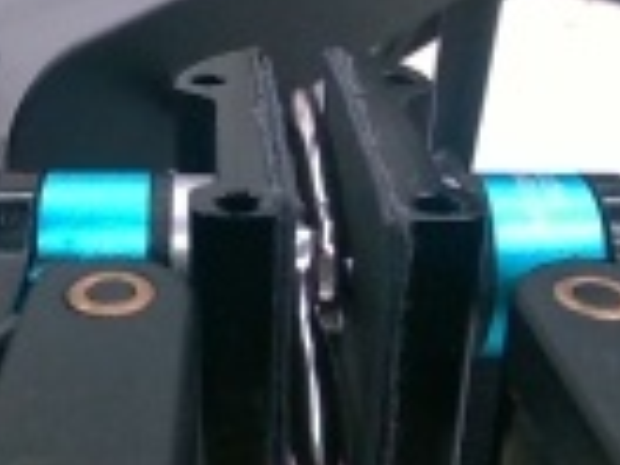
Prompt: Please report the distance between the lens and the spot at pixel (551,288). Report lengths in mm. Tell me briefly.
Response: It's about 77 mm away.

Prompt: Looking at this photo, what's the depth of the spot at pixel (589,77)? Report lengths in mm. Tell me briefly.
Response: Around 503 mm.

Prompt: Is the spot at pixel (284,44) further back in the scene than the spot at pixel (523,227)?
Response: yes

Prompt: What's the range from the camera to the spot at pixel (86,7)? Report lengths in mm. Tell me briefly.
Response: Somewhere near 1892 mm.

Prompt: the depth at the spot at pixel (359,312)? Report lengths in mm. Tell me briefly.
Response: Estimated at 91 mm.

